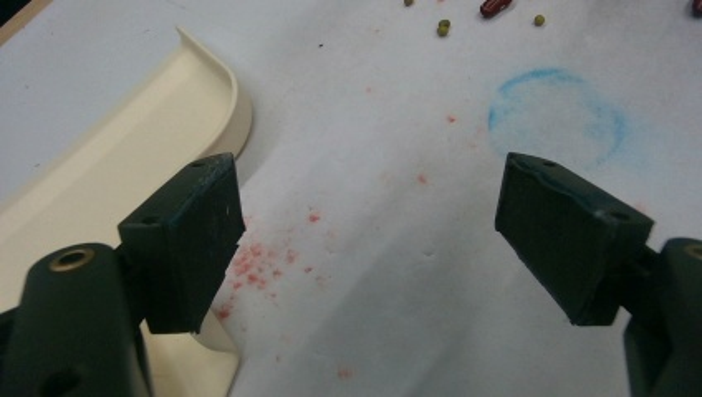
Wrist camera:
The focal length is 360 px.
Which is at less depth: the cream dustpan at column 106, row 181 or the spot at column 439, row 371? The spot at column 439, row 371.
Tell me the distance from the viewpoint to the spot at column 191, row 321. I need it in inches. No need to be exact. Approximately 3 in.
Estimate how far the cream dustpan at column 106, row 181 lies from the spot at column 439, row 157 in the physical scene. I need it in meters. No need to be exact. Approximately 0.17 m.
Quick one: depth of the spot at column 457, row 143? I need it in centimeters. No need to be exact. Approximately 14 cm.
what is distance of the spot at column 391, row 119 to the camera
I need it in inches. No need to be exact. Approximately 6 in.
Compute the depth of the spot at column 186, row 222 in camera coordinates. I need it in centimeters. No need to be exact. Approximately 8 cm.
